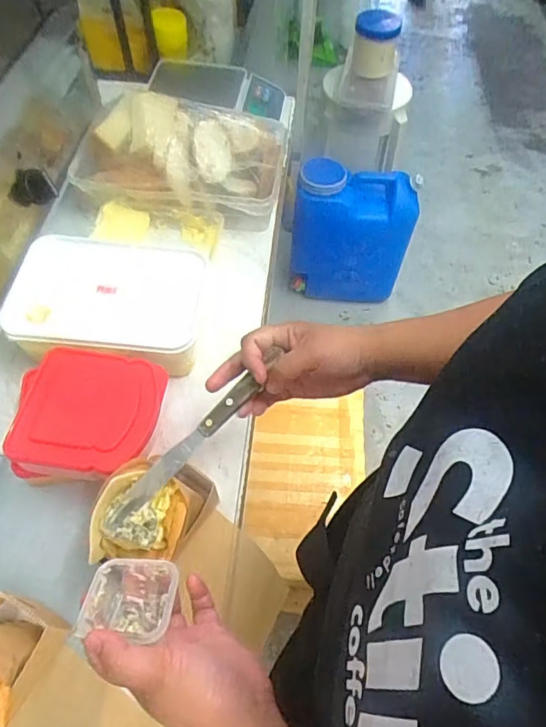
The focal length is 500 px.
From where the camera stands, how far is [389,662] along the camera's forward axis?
0.174m

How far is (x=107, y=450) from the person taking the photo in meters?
0.467

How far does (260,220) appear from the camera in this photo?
0.703 metres

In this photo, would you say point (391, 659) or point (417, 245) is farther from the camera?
point (417, 245)

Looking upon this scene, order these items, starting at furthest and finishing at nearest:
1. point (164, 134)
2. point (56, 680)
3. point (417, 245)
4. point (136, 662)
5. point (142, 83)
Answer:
1. point (417, 245)
2. point (142, 83)
3. point (164, 134)
4. point (56, 680)
5. point (136, 662)

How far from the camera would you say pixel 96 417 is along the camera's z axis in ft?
1.593

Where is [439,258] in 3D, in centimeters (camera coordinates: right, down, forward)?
(58.2, -36.8, 176.1)

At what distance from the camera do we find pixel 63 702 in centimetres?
42.2

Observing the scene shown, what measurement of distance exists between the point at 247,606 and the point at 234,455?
14.9 cm

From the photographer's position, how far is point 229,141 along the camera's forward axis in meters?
0.715

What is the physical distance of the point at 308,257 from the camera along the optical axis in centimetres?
151.3

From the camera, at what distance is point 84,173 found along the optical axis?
0.705 meters

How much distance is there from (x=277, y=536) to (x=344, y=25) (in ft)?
7.865

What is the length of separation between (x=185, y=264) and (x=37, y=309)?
6.90 inches

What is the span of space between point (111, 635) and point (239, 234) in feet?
1.807

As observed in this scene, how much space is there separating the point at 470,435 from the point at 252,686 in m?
0.222

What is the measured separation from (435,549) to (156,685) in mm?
217

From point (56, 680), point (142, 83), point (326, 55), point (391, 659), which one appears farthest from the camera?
point (326, 55)

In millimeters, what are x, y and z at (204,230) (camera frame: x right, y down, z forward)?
(-98, -192, 723)

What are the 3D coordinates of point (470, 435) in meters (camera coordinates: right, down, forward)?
(0.078, 0.028, 0.199)

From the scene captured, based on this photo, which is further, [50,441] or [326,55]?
[326,55]

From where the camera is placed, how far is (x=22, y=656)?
38.9cm

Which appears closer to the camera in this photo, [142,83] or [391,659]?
[391,659]
